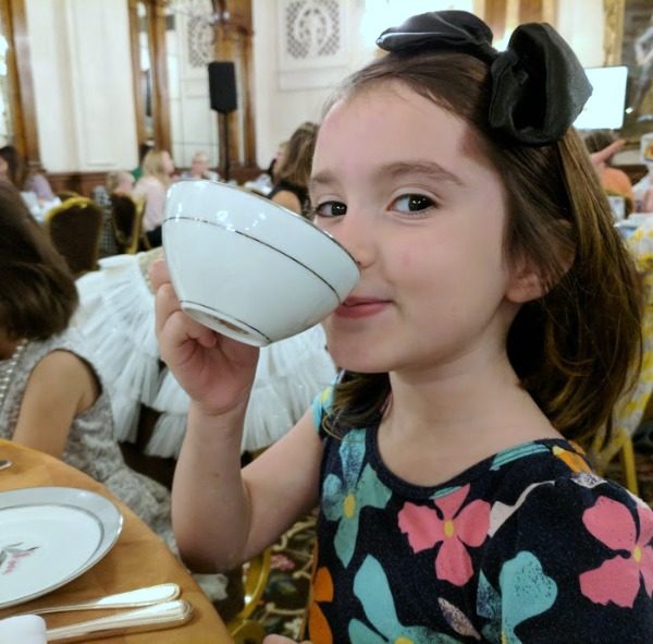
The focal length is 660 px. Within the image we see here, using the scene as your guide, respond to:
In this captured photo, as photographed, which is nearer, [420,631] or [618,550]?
[618,550]

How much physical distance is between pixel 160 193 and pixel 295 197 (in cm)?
356

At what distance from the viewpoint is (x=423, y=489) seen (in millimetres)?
750

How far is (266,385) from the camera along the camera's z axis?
1.64 m

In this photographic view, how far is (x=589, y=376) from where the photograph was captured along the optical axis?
2.66ft

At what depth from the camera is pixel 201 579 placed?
1213 mm

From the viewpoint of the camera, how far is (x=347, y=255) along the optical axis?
489mm

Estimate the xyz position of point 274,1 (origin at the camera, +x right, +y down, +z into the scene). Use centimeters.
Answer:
(-75, -464, 965)

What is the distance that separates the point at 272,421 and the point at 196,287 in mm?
1111

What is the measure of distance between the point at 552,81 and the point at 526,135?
54 millimetres

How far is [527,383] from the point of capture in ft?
2.67

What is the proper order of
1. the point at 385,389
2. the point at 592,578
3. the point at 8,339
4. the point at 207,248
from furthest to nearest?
the point at 8,339 > the point at 385,389 > the point at 592,578 > the point at 207,248

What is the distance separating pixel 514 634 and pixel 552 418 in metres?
0.29

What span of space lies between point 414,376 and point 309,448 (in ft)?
0.88

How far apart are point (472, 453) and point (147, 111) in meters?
8.01

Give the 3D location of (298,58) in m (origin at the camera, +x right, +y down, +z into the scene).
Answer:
(-0.40, -3.83, 9.66)

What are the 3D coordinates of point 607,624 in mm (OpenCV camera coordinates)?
(233, 251, 552)

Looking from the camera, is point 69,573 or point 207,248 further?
point 69,573

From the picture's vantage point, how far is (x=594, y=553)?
57 cm

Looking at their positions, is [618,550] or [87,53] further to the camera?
[87,53]

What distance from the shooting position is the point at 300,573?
2109 millimetres

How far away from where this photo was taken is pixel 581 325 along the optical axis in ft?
2.61

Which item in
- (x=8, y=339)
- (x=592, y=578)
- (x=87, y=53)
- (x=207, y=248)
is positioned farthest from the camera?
(x=87, y=53)
